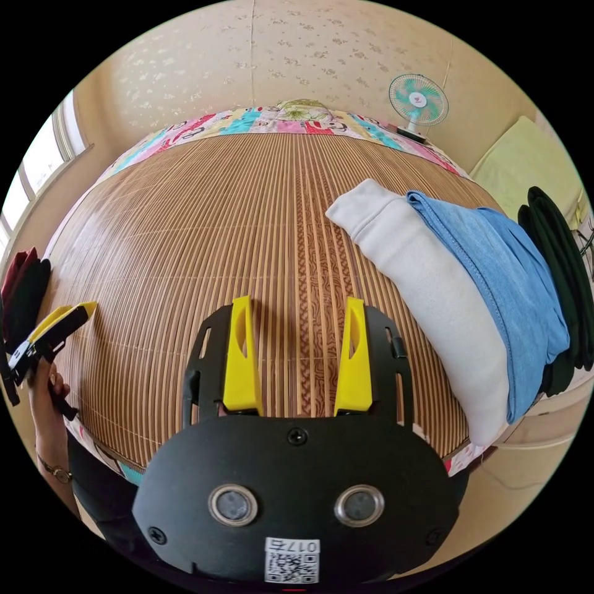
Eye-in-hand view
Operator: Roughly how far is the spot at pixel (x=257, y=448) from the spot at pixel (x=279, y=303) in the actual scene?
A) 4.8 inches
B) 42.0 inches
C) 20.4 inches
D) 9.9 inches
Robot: A) 4.8 inches
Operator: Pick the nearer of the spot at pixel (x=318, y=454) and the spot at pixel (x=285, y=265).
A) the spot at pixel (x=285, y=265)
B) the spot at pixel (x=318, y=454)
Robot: B) the spot at pixel (x=318, y=454)
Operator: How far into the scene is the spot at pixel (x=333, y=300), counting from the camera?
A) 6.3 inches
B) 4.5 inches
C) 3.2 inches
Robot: A) 6.3 inches
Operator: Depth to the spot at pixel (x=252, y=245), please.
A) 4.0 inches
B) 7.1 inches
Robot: B) 7.1 inches
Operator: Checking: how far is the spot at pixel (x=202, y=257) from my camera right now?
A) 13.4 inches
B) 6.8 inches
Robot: B) 6.8 inches
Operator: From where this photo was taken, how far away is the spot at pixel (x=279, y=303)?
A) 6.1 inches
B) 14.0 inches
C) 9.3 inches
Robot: A) 6.1 inches
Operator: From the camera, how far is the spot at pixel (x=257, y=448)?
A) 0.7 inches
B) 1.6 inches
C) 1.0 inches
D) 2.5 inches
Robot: B) 1.6 inches
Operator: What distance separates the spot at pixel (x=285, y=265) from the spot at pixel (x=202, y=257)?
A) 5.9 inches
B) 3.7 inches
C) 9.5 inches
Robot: B) 3.7 inches
